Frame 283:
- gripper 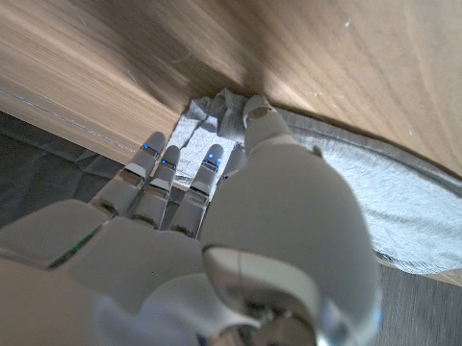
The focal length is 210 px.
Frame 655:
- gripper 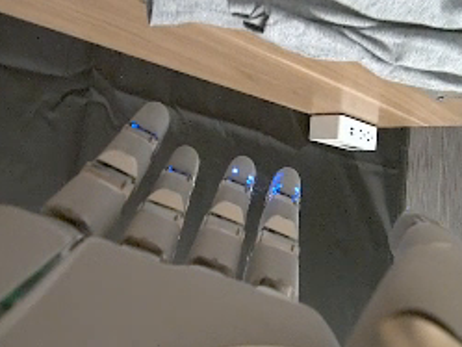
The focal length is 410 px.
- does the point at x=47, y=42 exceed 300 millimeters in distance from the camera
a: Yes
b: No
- a
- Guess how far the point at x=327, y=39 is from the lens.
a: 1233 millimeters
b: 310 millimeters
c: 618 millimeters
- b
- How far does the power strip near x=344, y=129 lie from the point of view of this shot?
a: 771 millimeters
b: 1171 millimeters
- a
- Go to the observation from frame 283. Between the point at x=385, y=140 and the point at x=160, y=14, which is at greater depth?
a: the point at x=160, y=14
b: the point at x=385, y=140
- b
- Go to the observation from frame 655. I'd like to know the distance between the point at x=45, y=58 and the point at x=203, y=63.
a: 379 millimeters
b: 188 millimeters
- b
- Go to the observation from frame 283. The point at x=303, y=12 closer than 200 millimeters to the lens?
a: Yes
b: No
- a
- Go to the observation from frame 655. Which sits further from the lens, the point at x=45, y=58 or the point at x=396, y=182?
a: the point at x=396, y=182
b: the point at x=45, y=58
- a
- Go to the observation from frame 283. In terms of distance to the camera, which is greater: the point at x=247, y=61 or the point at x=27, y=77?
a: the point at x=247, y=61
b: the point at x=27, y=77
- b
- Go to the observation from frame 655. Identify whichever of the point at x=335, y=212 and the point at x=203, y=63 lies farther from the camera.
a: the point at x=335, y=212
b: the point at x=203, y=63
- a
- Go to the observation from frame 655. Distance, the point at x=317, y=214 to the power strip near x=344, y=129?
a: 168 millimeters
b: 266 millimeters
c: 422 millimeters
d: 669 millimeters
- a
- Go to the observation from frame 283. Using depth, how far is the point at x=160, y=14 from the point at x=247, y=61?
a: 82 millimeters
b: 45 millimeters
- b
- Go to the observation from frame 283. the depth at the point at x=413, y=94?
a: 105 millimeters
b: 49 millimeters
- a
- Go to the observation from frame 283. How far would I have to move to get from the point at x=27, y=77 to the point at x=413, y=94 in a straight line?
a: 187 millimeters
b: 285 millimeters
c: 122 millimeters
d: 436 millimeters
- b
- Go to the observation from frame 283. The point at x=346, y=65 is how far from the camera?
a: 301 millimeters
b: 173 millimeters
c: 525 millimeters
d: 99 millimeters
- d
